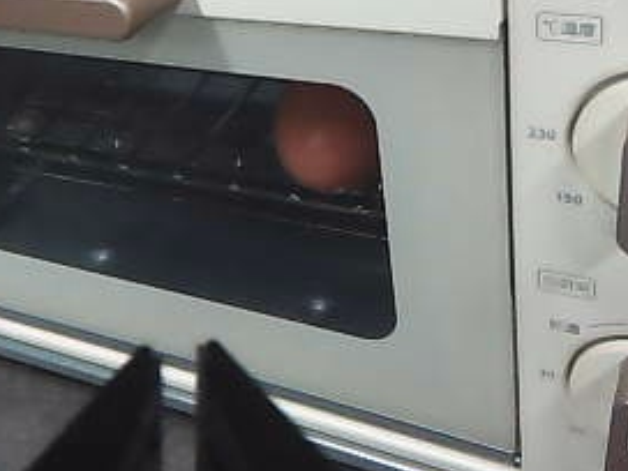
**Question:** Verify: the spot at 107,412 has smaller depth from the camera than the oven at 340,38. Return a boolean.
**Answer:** True

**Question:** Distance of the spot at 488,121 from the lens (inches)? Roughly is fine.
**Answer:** Around 10 inches.

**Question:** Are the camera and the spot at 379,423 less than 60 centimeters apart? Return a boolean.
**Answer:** True

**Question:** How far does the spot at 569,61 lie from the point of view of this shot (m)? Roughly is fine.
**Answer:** Around 0.23 meters.

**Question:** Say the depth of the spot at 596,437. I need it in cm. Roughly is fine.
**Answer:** Around 30 centimeters.

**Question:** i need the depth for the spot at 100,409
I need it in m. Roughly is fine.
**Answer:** Around 0.10 meters.

